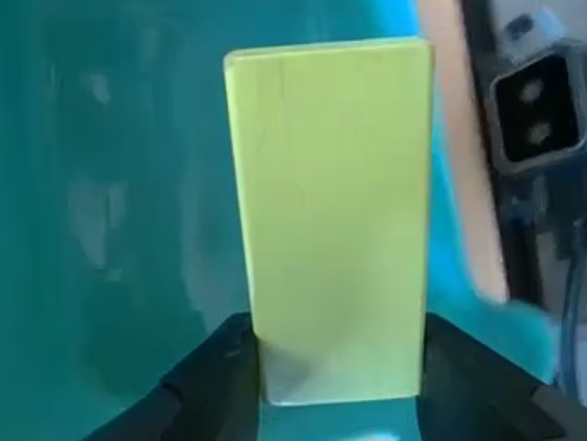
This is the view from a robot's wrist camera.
Measured end to end, the yellow-green block at (329,217) is approximately 0.061 metres.
The true width of the yellow-green block at (329,217) is 0.029 metres.
The z-distance from the camera to the yellow-green block at (329,217) is 0.087 metres.
